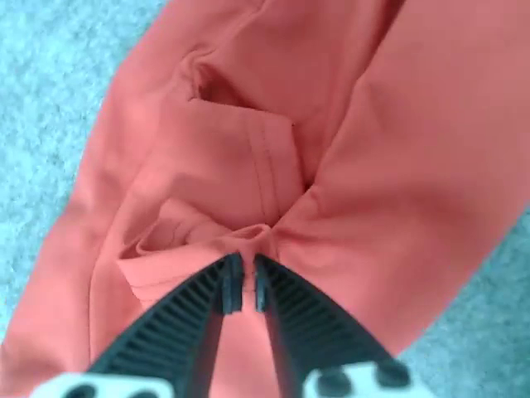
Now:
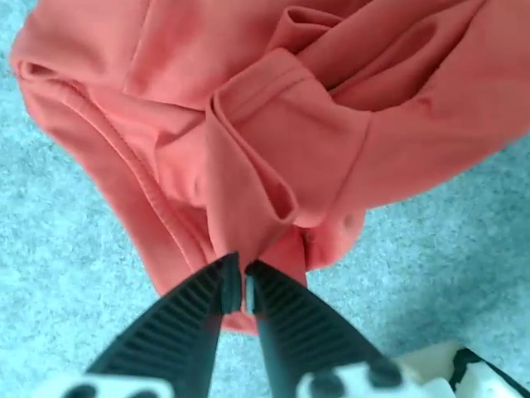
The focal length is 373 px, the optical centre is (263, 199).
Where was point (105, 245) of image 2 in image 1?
out of view
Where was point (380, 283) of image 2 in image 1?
out of view
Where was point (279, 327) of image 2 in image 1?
on the gripper
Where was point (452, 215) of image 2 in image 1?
[466, 377]
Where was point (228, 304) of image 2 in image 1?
on the gripper
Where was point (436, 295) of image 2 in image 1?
out of view
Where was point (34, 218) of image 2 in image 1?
out of view
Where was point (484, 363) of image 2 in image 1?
out of view
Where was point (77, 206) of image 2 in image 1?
out of view
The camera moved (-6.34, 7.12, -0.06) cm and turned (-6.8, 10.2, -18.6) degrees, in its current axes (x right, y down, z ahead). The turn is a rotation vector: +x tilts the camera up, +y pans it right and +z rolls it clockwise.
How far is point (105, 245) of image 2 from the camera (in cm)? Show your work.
Match in image 1: out of view, so can't triangulate
Estimated depth ≈ 20.4 cm
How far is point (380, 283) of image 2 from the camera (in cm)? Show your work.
Match in image 1: out of view, so can't triangulate
Estimated depth ≈ 20.5 cm
